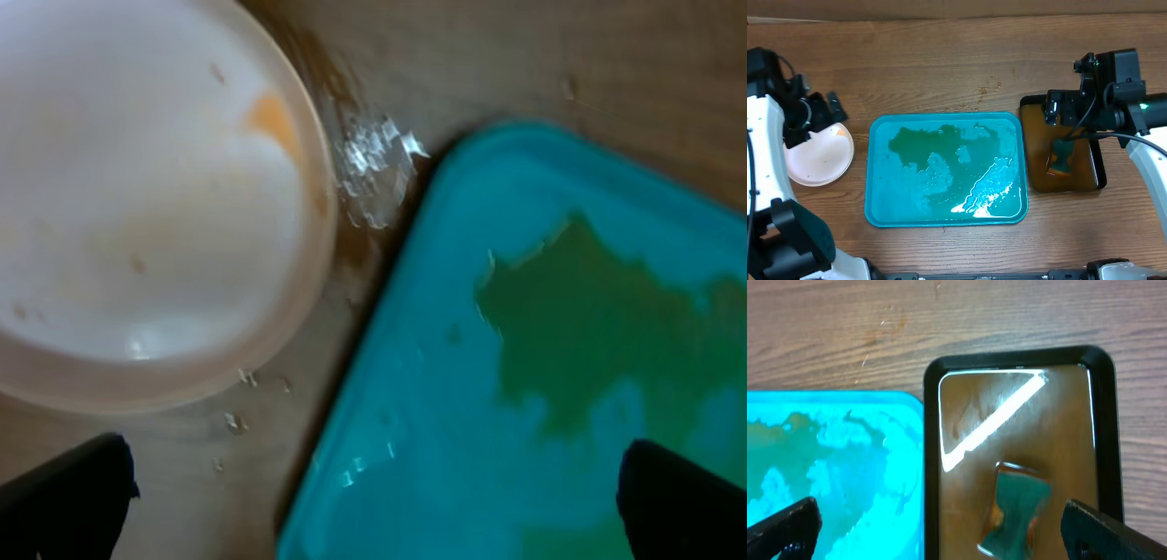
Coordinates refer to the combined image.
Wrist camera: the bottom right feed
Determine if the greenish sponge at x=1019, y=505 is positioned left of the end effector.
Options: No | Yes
No
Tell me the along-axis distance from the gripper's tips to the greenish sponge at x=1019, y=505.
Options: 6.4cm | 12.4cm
12.4cm
